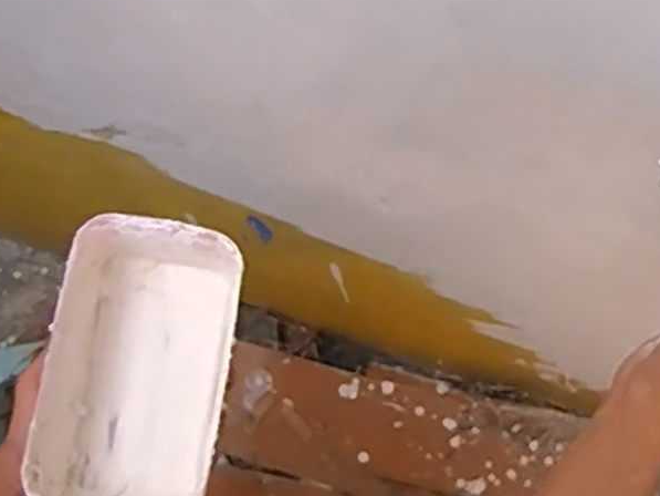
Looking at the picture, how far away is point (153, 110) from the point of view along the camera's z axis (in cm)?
69.7

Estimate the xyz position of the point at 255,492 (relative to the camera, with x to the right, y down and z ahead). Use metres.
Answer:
(-0.130, 0.429, 1.376)

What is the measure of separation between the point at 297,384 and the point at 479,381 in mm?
331

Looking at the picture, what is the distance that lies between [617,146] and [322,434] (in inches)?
38.29

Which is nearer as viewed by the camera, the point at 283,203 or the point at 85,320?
the point at 85,320

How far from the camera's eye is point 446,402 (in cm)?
144.1

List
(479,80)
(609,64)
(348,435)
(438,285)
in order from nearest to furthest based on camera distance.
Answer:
1. (609,64)
2. (479,80)
3. (438,285)
4. (348,435)

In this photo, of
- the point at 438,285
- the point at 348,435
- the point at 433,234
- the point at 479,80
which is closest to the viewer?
the point at 479,80

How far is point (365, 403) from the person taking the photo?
142.0 centimetres

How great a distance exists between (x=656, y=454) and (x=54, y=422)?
34.8cm

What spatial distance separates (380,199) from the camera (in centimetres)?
72.4

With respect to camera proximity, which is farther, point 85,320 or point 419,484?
point 419,484

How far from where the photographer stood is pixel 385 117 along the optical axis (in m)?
0.57

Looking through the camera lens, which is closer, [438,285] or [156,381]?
[156,381]

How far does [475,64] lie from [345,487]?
1.10m

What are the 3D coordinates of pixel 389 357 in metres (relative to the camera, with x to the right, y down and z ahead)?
(0.116, 0.212, 1.525)

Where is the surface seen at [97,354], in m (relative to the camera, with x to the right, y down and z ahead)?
(-0.162, 0.075, 0.556)

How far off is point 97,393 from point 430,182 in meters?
0.31

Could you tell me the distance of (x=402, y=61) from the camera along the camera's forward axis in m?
0.49

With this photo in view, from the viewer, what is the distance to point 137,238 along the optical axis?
540mm

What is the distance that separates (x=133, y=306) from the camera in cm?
57.2

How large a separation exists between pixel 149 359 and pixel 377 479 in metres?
0.94

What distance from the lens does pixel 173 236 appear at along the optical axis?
0.53 metres
